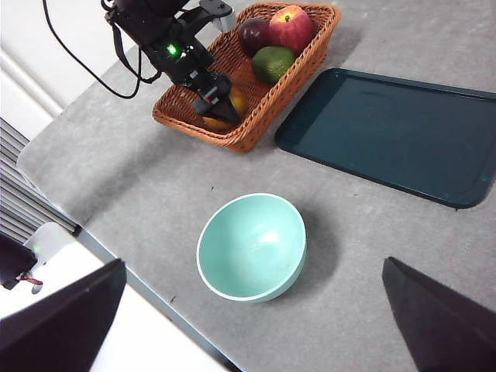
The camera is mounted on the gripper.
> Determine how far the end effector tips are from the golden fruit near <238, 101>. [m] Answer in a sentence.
Right now, the golden fruit near <238, 101> is 0.416 m from the gripper tips.
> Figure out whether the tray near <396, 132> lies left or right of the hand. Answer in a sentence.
The side of the gripper that the tray near <396, 132> is on is the right.
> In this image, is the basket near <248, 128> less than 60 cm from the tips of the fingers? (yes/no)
yes
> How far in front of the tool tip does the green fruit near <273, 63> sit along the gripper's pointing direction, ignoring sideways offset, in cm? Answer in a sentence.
Moving straight along its axis, the tool tip reaches the level of the green fruit near <273, 63> after 44.5 cm.
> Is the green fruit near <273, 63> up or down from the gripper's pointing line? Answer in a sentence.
For pointing at the green fruit near <273, 63>, the required vertical shift in the gripper frame is up.
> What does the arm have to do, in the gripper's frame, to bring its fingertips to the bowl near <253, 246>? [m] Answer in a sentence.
The hand-frame displacement from the fingertips to the bowl near <253, 246> is 0.002 m left, 0.148 m down and 0.258 m forward.
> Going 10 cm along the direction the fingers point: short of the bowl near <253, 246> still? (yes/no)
yes
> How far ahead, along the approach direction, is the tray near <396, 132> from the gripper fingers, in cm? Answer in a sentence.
The axial distance from the jaws to the tray near <396, 132> is 32.9 cm.
